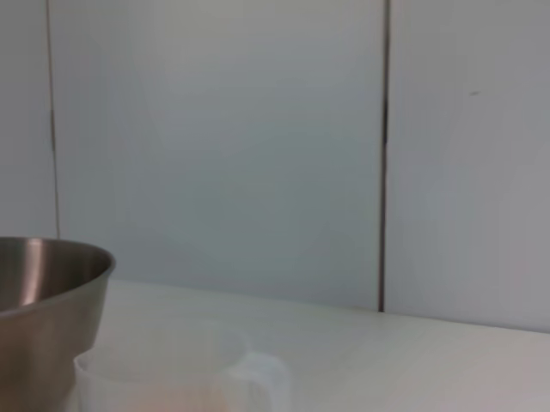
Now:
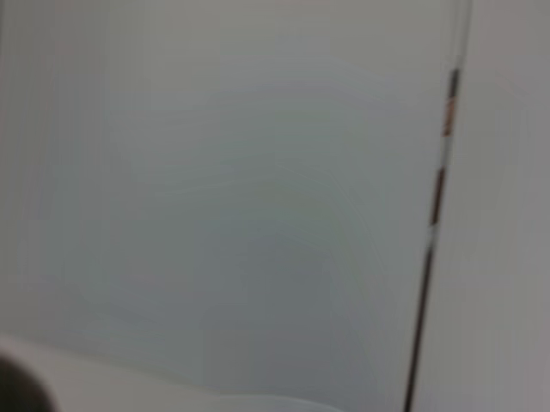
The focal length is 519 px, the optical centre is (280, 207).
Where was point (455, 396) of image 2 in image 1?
[417, 277]
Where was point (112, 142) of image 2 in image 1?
[140, 127]
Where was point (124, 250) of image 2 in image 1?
[161, 208]
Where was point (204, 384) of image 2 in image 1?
[234, 299]
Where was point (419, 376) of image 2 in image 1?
[388, 266]
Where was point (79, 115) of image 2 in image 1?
[113, 111]
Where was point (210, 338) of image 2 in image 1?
[233, 264]
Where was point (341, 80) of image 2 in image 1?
[298, 51]
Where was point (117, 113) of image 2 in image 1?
[140, 105]
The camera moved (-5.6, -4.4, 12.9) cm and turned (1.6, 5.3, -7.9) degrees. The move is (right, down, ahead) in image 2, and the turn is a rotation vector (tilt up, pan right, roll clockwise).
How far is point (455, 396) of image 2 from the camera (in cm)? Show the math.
In image 1: (417, 277)
Lens distortion: small
With the camera's turn undone = (417, 277) rotated by (-1.6, -5.3, 7.9) degrees = (356, 305)
Parallax in x = 356 − 455 = -99 px
Pixels from centre = 356 − 280 = 76 px
Depth = (focal length × move right − pixels from centre × move ahead) / parallax = (519 × (-5.6) − 76 × 12.9) / (-99) = (-2906.4 − 980.4) / (-99) = -3886.8 / (-99) = 39.3 cm
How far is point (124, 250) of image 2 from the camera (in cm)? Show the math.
In image 1: (161, 208)
Lens distortion: small
With the camera's turn undone = (161, 208) rotated by (-1.6, -5.3, 7.9) degrees = (109, 203)
Parallax in y = 203 − 250 = -47 px
Pixels from centre = 203 − 207 = -4 px
Depth = (focal length × move down − pixels from centre × move ahead) / parallax = (519 × (-4.4) − (-4) × 12.9) / (-47) = (-2283.6 − (-51.6)) / (-47) = -2232 / (-47) = 47.5 cm
